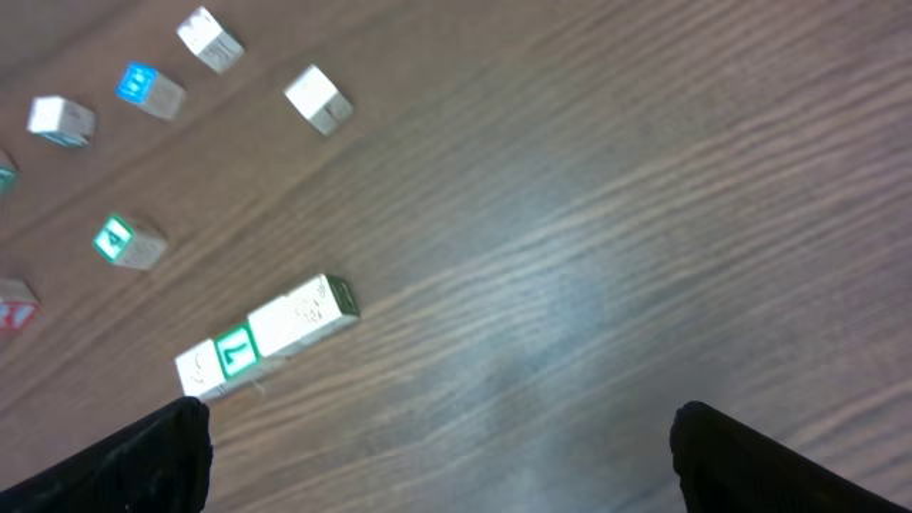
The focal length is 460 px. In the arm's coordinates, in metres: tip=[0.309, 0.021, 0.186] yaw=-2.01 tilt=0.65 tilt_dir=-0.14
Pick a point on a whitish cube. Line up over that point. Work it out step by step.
Whitish cube: at (217, 49)
Spot straight below the gripper: (522, 371)
Offset right in the picture ≈ -0.233 m
Offset up in the picture ≈ 0.243 m
Picture right, in the arm's axes = (cos(yaw), sin(yaw)) = (cos(-2.01), sin(-2.01)) = (-0.425, -0.905)
Picture up, in the arm's axes = (-sin(yaw), cos(yaw)) = (0.905, -0.425)
Move = offset right · picture right + offset up · picture up = -0.233 · (-0.425, -0.905) + 0.243 · (0.905, -0.425) = (0.319, 0.108) m
Goal = tip + move = (0.309, 0.021) + (0.319, 0.108) = (0.628, 0.129) m
Length of the move = √(0.319² + 0.108²) = 0.337 m
Lined up before the move (within 0.02 m)? 0.337 ≥ 0.02, so no
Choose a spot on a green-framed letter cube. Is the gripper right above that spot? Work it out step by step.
Green-framed letter cube: at (128, 242)
Spot straight below the gripper: (522, 371)
Offset right in the picture ≈ -0.280 m
Offset up in the picture ≈ 0.086 m
Picture right, in the arm's axes = (cos(yaw), sin(yaw)) = (cos(-2.01), sin(-2.01)) = (-0.425, -0.905)
Picture up, in the arm's axes = (-sin(yaw), cos(yaw)) = (0.905, -0.425)
Move = offset right · picture right + offset up · picture up = -0.280 · (-0.425, -0.905) + 0.086 · (0.905, -0.425) = (0.197, 0.217) m
Goal = tip + move = (0.309, 0.021) + (0.197, 0.217) = (0.506, 0.238) m
Length of the move = √(0.197² + 0.217²) = 0.293 m
Lined up (within 0.02 m)? 0.293 ≥ 0.02, so no
